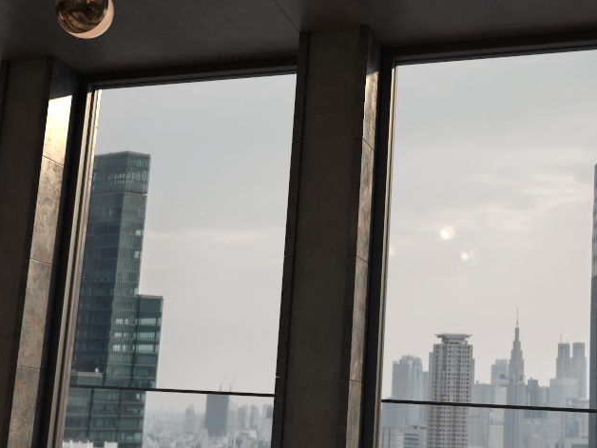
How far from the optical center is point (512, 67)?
4.33 m

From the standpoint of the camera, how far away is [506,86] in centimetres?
432

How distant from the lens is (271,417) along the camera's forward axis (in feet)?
14.3

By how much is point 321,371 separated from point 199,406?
2.80ft

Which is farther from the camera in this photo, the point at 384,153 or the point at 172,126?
the point at 172,126

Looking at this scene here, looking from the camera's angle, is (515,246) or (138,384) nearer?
(515,246)

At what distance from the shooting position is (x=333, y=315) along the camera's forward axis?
4077mm

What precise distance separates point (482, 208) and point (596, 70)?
88 cm

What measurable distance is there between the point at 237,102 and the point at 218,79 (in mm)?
201

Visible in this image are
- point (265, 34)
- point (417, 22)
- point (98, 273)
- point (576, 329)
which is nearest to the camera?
point (576, 329)

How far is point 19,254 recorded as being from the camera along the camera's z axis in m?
4.85

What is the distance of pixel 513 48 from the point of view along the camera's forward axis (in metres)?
4.33

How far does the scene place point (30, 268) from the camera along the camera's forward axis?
4.78 meters

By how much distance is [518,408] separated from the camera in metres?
3.91

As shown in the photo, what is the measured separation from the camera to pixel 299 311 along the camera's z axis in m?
4.15

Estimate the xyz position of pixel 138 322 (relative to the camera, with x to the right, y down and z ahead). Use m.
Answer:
(-0.90, 0.56, 4.77)

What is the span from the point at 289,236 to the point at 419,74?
3.73 feet

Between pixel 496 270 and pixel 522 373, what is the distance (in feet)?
1.71

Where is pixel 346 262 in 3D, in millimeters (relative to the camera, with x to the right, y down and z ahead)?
(237, 192, 4118)

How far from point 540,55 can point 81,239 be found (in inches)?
110

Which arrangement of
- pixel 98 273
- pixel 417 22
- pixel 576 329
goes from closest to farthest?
pixel 576 329, pixel 417 22, pixel 98 273

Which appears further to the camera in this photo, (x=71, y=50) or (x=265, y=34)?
(x=71, y=50)

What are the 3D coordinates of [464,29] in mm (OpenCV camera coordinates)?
(847, -990, 4312)
